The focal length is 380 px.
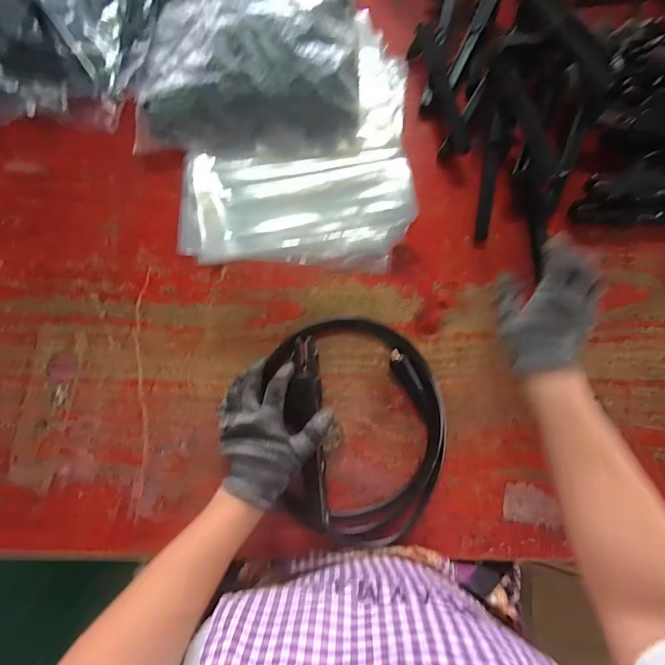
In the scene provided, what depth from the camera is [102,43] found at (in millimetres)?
477

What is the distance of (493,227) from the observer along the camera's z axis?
1.591 ft

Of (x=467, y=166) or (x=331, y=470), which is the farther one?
(x=467, y=166)

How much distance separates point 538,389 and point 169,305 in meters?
0.422

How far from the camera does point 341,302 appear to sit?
0.469 m

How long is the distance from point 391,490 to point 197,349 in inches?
11.10

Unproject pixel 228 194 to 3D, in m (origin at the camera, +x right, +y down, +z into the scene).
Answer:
(-0.129, -0.171, 0.471)

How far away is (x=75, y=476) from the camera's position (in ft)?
1.419

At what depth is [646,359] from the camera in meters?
0.463

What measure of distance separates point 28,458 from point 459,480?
497 millimetres

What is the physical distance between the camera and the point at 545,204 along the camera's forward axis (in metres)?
0.455

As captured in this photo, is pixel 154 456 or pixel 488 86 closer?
pixel 154 456

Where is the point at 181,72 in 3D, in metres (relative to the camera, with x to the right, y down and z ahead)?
(-0.184, -0.316, 0.462)

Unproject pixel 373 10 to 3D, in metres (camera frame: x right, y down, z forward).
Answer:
(0.058, -0.453, 0.532)

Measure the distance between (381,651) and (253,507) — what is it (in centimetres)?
17.8

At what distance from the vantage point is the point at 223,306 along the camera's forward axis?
468 millimetres

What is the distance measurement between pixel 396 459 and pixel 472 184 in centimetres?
35.8

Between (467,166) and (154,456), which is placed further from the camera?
(467,166)

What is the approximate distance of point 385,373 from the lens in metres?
0.453

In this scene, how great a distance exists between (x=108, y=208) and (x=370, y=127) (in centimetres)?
35.3

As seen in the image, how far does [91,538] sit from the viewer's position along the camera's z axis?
41.6 cm
